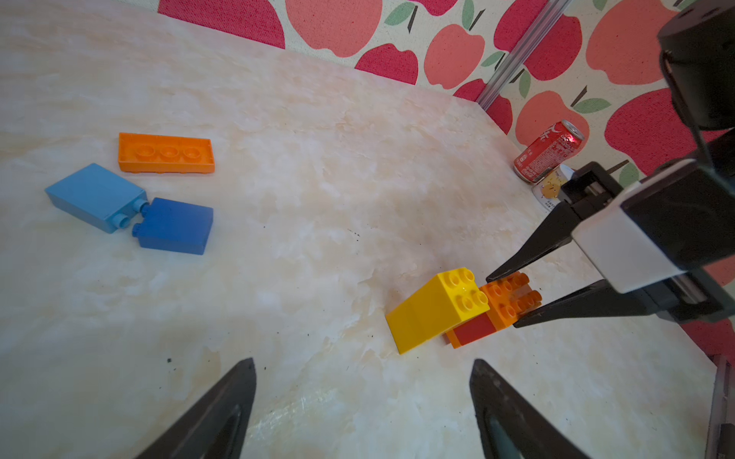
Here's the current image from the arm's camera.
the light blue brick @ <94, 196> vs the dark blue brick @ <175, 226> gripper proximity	dark blue brick
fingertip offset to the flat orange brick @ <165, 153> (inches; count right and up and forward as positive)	[-6.5, 1.6, 6.1]
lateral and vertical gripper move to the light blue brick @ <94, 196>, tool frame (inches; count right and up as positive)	[-7.0, 1.0]
